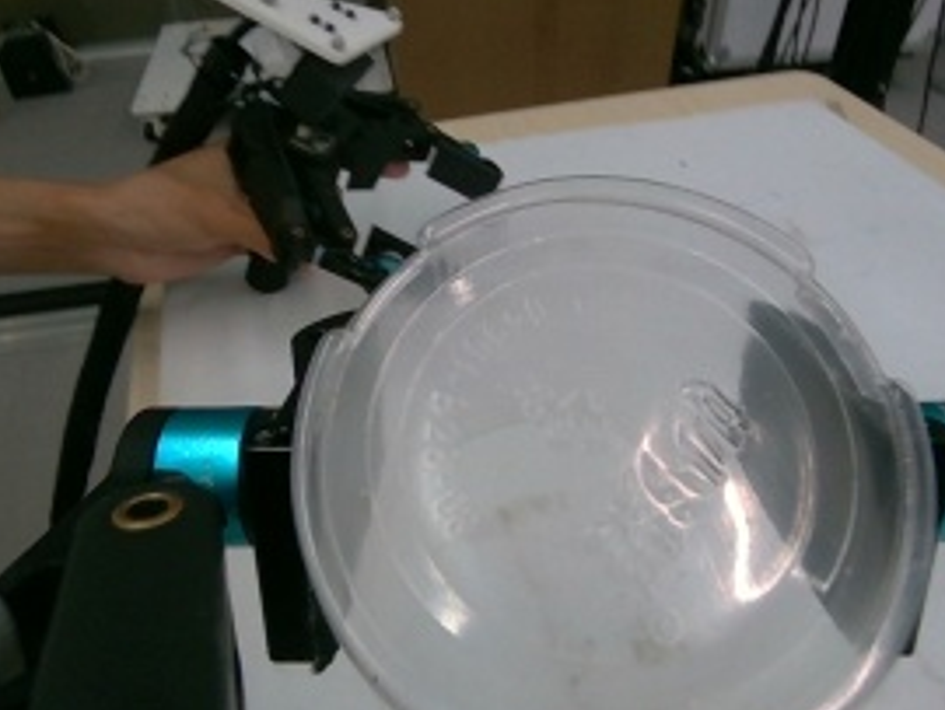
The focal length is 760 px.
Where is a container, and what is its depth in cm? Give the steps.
Location: (614, 484)
Opposite edges: (295, 465), (929, 465)
Span in pixels = 929 - 295 = 634 px
Actual span ≈ 6.6 cm
Depth = focal length * actual span / span in pixels = 760 * 6.6 / 634 = 7.9 cm
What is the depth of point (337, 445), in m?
0.083
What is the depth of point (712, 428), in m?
0.085
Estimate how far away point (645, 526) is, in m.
0.082
